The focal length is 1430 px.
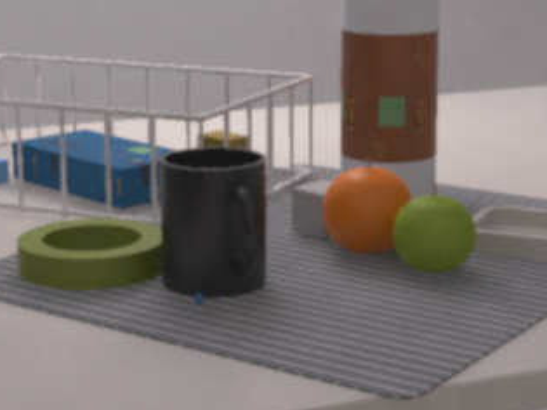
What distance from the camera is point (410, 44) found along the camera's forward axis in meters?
1.250

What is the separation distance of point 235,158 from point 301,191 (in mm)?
121

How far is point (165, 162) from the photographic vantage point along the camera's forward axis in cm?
103.1

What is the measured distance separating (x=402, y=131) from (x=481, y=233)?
0.168m

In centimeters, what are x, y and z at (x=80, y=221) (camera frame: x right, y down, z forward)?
(-15.4, 1.3, 114.5)

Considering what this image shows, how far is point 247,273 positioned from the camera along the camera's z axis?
39.57 inches

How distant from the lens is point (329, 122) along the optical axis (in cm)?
168.1

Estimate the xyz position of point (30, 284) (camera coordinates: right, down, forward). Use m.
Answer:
(-0.180, 0.059, 1.064)

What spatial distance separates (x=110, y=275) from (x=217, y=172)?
11.7cm

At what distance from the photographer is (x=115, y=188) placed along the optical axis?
1279 millimetres

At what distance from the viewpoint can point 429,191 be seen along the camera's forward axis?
1.299 metres

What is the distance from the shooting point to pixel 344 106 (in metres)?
1.290

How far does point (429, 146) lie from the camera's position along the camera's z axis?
1.288 meters

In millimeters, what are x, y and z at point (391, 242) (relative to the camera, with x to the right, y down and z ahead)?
(92, 29, 1118)

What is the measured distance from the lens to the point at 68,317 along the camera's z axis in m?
0.993
